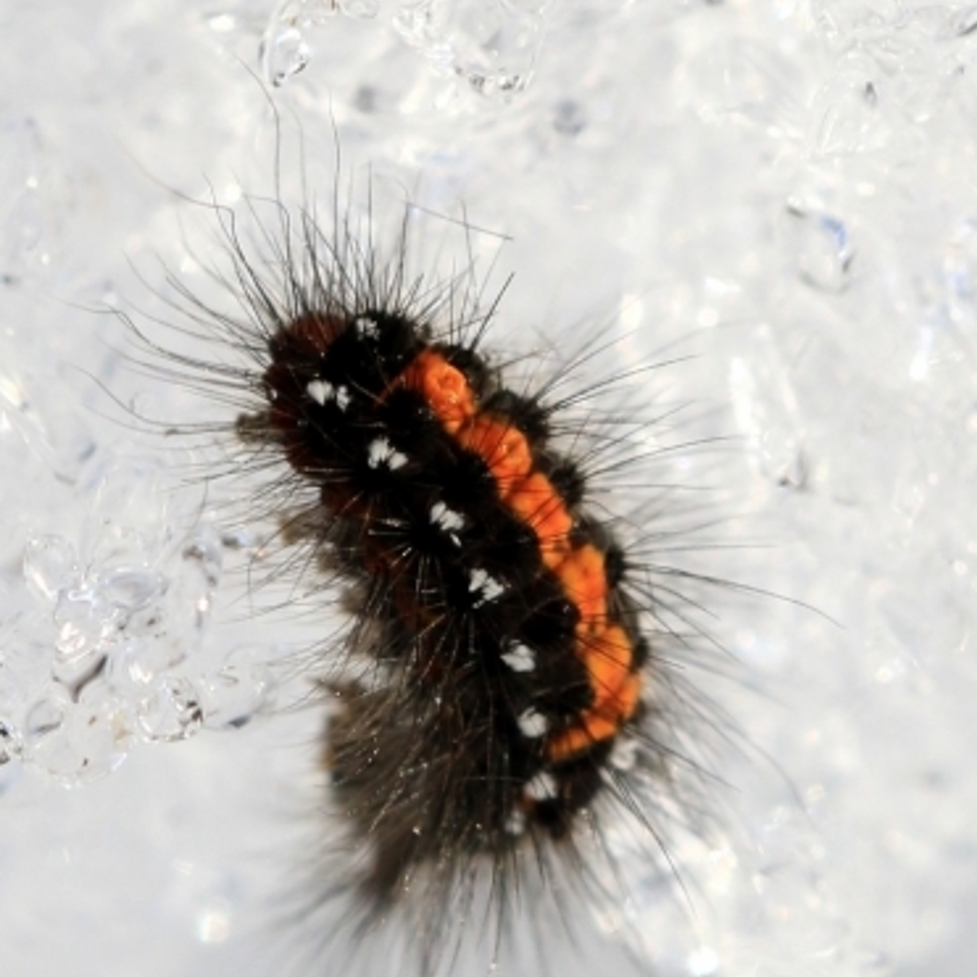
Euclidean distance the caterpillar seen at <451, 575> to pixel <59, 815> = 0.013 meters
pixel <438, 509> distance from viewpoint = 0.039 meters
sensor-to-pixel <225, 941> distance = 0.051 meters
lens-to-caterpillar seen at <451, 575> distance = 0.039 meters
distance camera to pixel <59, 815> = 0.049 meters
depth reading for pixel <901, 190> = 0.043 meters
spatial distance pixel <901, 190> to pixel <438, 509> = 0.010 meters
